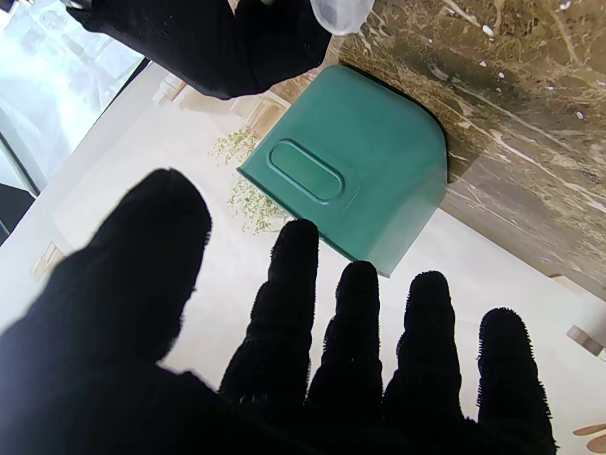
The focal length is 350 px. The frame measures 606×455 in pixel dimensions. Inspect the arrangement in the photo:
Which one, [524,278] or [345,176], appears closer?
[345,176]

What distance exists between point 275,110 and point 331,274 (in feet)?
1.376

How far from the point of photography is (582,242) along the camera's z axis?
309mm

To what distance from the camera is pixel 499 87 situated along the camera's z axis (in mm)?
206

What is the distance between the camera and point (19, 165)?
1.796 m

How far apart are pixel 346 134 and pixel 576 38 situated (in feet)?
0.599

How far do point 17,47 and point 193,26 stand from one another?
2.672 meters

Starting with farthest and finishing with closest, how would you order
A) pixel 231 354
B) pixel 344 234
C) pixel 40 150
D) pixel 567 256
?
pixel 40 150 > pixel 231 354 > pixel 567 256 > pixel 344 234

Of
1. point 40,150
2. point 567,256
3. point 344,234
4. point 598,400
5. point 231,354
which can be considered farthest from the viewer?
point 40,150

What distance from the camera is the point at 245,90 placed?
0.675ft

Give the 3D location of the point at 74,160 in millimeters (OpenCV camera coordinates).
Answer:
(-695, -203, 1092)

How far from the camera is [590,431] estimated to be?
0.446m

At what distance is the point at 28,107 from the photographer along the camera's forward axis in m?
1.886

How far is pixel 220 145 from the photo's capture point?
880mm

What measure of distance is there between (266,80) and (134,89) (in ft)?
3.499

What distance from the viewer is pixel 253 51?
198 millimetres

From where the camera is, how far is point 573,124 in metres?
0.188

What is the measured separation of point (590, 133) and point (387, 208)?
0.504 ft

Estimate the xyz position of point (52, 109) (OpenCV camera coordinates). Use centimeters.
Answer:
(-125.5, -59.0, 180.2)

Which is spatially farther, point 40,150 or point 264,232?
point 40,150

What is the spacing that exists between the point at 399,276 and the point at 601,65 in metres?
0.512

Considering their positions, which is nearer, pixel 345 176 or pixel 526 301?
pixel 345 176

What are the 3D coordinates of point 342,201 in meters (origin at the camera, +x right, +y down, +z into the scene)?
(0.034, -0.022, 0.293)
